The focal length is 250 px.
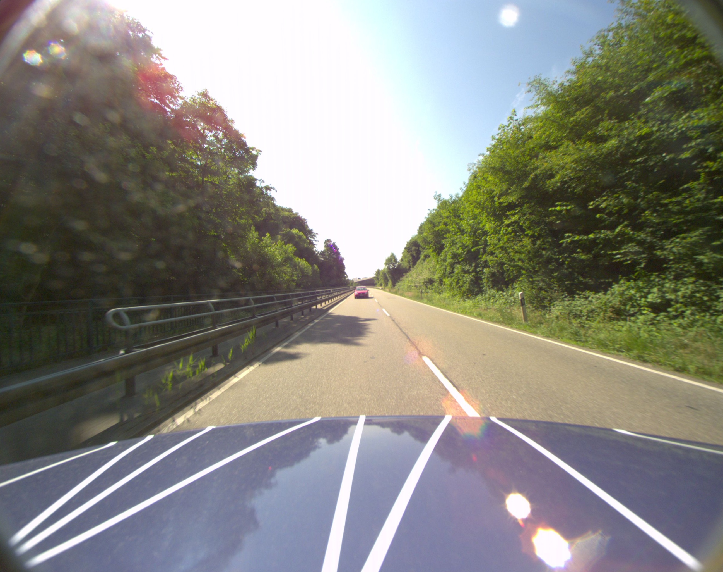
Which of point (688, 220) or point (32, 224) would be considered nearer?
point (688, 220)

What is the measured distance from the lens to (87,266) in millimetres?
11819

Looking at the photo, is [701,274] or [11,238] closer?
[701,274]

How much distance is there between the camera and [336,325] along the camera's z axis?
35.8ft

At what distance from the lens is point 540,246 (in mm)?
9264

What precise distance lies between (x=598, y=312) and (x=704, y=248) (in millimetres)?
2496

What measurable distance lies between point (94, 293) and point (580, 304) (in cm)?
1952

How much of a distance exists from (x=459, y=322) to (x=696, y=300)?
20.4 ft

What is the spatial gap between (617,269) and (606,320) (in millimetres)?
4292

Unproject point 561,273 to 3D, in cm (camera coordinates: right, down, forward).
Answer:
(703, -55, 901)

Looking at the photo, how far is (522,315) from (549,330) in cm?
199

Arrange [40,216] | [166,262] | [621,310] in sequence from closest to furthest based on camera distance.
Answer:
[621,310]
[40,216]
[166,262]

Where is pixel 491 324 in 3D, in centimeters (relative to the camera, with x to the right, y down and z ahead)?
(504, 140, 996)

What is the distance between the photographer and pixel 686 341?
5001mm

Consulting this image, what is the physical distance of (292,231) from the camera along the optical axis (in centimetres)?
6394

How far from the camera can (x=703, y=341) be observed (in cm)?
497

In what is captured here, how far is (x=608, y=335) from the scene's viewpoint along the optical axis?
605 cm

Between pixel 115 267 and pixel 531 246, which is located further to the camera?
pixel 115 267

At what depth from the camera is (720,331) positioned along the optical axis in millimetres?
4768

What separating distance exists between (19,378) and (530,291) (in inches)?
558

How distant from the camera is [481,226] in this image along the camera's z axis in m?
14.4

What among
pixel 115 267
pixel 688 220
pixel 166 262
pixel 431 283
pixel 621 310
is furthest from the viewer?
pixel 431 283

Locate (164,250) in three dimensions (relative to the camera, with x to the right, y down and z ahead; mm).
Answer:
(-12310, -2384, 15761)
